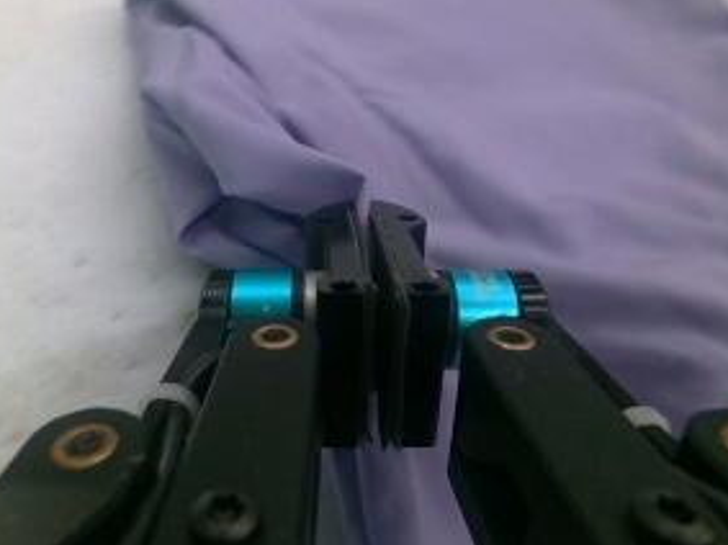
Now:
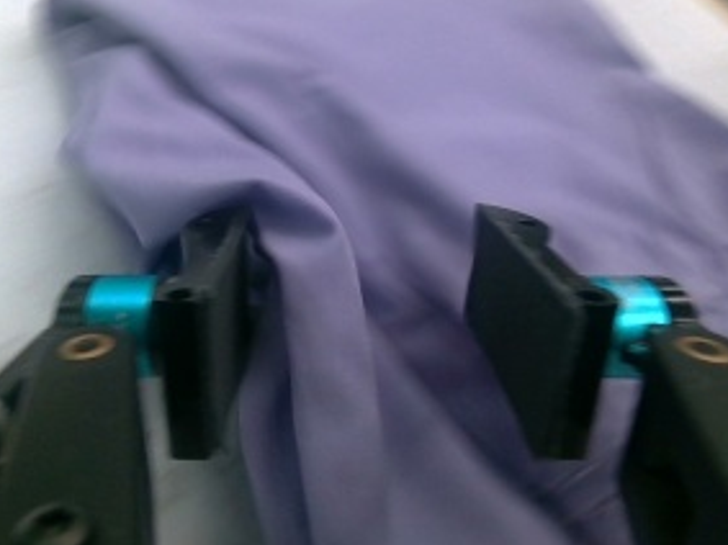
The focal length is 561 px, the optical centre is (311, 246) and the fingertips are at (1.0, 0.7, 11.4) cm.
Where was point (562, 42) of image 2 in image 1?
[656, 12]
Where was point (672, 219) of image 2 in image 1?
out of view
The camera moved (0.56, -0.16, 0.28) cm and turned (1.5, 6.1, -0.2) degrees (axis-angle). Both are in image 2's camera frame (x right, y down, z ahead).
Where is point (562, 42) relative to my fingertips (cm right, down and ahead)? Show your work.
Match in image 1: (656, 12)
Lens distortion: small, but the parallax is too slight for a reliable depth
Depth by eye ≈ 21.0 cm
Right of the camera = (x − centre x) × depth / focal length = (562 − 311) × 21.0 / 561 = 9.4 cm
Down from the camera = (y − centre y) × depth / focal length = (42 − 246) × 21.0 / 561 = -7.6 cm
From the fingertips = (right, down, depth) − fingertips = (9.4, -7.6, 21.0) − (1.0, 0.7, 11.4) = (8.4, -8.3, 9.6) cm
Between the fingers? no
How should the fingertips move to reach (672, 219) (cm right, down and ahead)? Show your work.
Match in image 1: out of view, so can't triangulate
Depth by eye ≈ 16.8 cm
Right of the camera = (x − centre x) × depth / focal length = (672 − 311) × 16.8 / 561 = 10.8 cm
Down from the camera = (y − centre y) × depth / focal length = (219 − 246) × 16.8 / 561 = -0.8 cm
From the fingertips = (right, down, depth) − fingertips = (10.8, -0.8, 16.8) − (1.0, 0.7, 11.4) = (9.8, -1.5, 5.4) cm
Between the fingers? no
